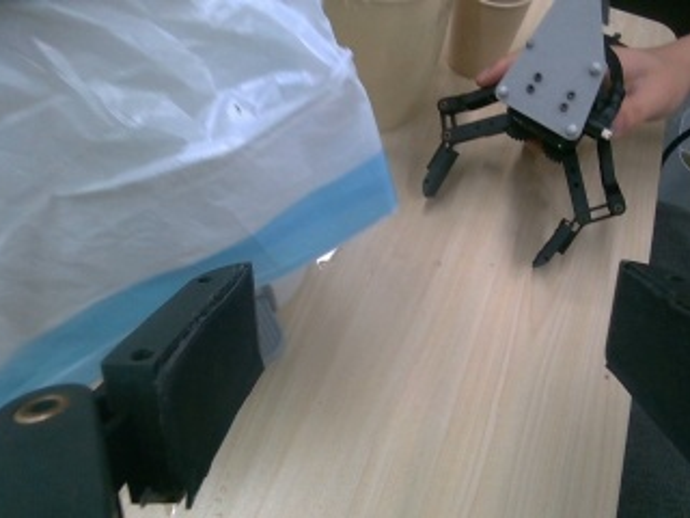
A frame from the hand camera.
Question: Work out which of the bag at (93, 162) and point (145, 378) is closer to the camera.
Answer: point (145, 378)

